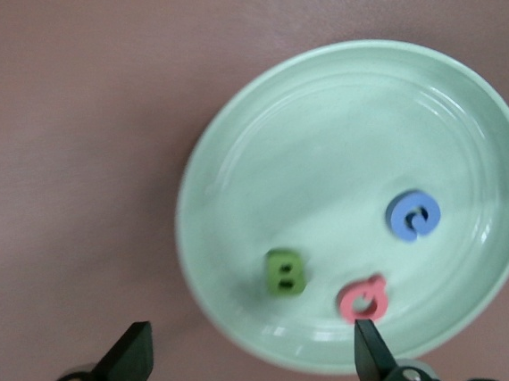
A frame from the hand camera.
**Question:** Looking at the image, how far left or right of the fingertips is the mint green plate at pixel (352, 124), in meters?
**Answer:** right by 0.054 meters

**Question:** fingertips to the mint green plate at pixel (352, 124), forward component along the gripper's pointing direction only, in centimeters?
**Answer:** 4.2 centimeters

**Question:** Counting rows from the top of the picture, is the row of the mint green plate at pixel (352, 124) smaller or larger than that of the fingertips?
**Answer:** smaller

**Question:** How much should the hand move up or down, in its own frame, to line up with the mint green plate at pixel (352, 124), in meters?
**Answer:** up by 0.099 meters

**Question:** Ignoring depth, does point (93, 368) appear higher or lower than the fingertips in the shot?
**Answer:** lower

